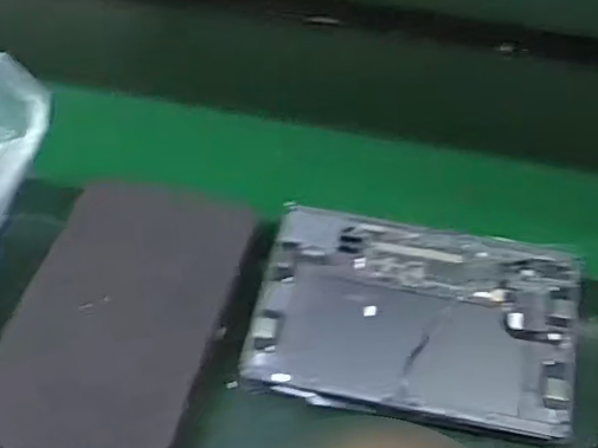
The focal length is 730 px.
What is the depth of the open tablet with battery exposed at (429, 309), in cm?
60.6
